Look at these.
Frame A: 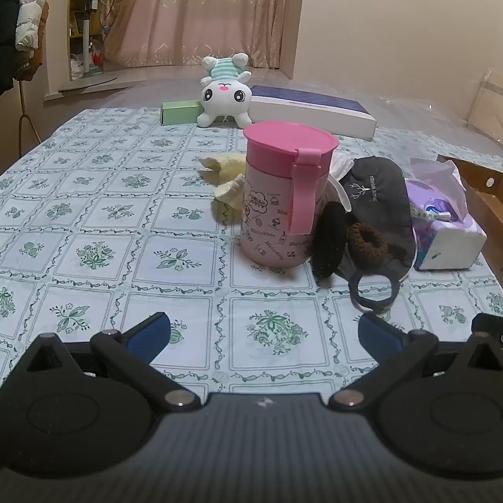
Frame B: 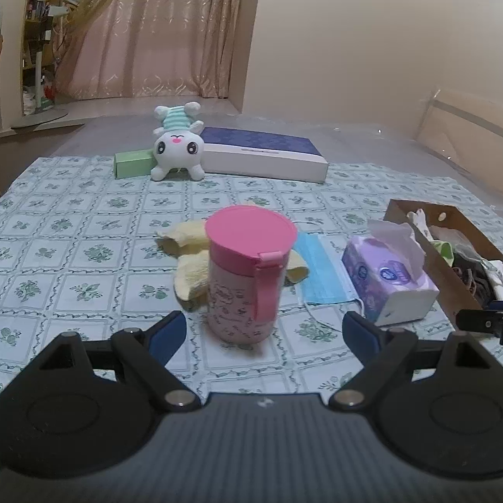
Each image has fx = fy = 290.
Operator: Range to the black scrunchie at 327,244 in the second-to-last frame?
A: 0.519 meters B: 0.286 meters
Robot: B
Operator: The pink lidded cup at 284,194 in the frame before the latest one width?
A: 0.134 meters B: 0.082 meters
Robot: B
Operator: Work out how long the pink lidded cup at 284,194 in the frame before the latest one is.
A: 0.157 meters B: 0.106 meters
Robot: A
